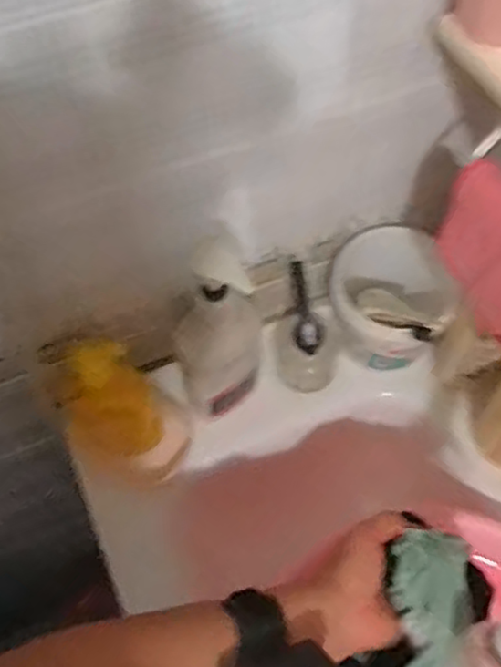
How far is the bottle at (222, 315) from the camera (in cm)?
64.6
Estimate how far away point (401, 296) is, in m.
0.686
